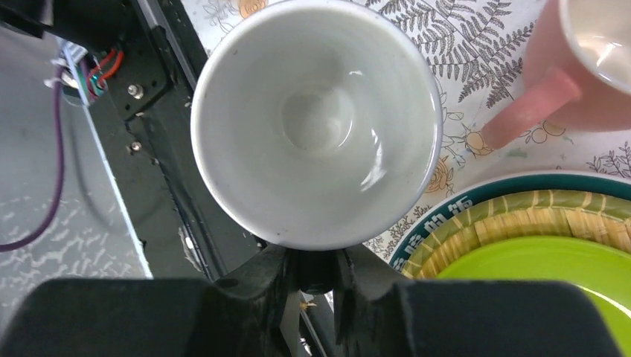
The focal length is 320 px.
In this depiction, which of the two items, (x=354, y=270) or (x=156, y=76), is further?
(x=156, y=76)

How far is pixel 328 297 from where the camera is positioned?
0.824 feet

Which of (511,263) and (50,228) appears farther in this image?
(50,228)

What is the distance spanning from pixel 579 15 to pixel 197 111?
0.806ft

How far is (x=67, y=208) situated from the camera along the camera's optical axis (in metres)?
0.358

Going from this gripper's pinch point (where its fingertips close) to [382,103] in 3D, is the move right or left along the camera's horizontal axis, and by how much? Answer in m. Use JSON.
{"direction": "right", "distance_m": 0.021}

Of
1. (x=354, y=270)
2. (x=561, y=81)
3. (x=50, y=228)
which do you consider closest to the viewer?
(x=354, y=270)

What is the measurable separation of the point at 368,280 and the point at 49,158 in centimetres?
44.8

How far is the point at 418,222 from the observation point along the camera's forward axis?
198 millimetres

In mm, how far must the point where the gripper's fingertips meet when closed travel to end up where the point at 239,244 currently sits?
151

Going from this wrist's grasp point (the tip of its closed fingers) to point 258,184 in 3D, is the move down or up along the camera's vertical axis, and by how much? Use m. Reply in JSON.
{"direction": "up", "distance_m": 0.018}

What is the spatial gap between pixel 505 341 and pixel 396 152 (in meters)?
0.077

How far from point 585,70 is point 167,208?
12.42 inches

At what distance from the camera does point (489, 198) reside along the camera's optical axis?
185mm

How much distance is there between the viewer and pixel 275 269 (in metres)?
0.082

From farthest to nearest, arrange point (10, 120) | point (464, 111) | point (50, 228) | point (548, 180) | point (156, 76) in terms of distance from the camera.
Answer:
point (10, 120) → point (50, 228) → point (156, 76) → point (464, 111) → point (548, 180)

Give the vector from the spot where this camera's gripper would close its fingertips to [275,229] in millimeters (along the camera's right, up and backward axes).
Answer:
(-12, 4, 55)

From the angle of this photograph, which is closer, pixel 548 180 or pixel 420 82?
pixel 420 82

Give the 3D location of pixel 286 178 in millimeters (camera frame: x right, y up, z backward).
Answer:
(-11, 1, -112)

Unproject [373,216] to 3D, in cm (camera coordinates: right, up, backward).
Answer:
(1.6, -1.0, -9.5)

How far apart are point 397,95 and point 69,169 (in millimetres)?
404

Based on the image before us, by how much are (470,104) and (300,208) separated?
6.88 inches

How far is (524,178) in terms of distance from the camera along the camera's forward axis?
0.179m

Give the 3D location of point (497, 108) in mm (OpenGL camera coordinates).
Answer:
(121, 50, -217)

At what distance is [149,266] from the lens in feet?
1.020

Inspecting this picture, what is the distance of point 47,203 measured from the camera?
1.215ft

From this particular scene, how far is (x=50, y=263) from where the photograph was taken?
36.2 cm
